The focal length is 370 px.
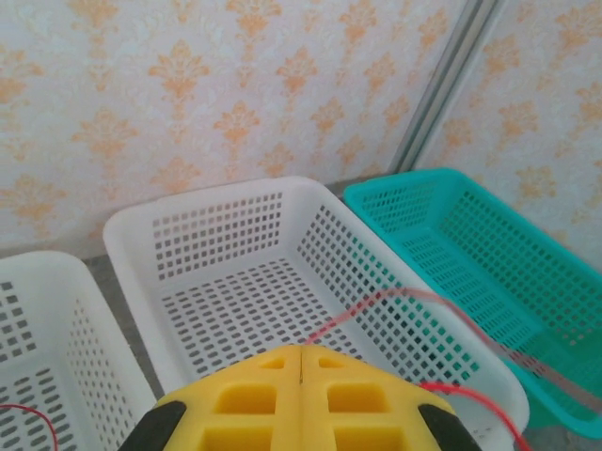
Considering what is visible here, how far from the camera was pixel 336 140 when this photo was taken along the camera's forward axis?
0.557 metres

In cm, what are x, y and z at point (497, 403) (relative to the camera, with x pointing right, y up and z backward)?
(17.2, -15.2, -31.3)

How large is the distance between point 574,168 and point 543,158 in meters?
0.040

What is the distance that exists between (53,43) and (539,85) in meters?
0.562

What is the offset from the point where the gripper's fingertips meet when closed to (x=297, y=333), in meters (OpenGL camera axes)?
(0.000, -0.087, -0.328)

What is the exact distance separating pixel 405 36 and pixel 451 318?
1.227ft

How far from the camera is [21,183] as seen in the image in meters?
0.340

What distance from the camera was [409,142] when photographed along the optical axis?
0.649 meters

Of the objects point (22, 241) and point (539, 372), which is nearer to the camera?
point (22, 241)

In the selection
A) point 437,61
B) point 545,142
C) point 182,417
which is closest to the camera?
point 182,417

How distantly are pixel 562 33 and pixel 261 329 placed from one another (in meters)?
0.522

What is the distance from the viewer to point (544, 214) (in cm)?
52.6

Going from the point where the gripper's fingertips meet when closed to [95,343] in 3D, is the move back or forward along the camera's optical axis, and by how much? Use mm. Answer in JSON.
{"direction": "forward", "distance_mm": 184}

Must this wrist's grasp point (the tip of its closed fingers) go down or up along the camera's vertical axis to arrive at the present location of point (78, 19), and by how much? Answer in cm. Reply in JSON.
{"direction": "up", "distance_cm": 19.7}

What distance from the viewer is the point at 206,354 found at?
375mm

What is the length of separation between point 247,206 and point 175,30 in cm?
19.7

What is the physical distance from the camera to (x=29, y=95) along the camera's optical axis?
11.81 inches

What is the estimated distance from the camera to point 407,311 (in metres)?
0.389

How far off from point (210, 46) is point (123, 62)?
0.083 meters

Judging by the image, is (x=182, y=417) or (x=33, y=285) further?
(x=33, y=285)

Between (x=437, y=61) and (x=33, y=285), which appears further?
(x=437, y=61)

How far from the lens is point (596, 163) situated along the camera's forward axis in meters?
0.465

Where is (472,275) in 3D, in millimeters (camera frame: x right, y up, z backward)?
(276, -78, -577)

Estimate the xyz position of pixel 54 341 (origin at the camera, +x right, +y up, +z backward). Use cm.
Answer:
(-21.8, -10.4, -33.0)

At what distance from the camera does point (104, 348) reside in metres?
0.265

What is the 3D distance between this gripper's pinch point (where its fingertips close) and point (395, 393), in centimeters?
3.2

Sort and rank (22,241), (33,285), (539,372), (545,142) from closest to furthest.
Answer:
(33,285)
(22,241)
(539,372)
(545,142)
